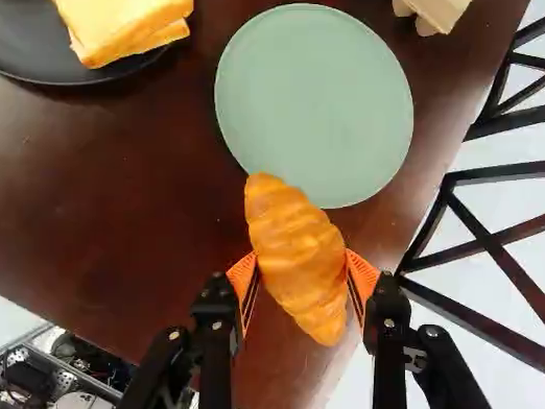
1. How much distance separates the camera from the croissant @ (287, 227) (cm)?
approx. 16.7 cm
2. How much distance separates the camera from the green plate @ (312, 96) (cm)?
approx. 31.5 cm
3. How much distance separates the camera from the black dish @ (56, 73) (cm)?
approx. 24.4 cm
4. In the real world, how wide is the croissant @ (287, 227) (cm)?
approx. 6.1 cm
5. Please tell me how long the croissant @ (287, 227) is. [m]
approx. 0.133 m
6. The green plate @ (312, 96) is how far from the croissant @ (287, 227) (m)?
approx. 0.216 m
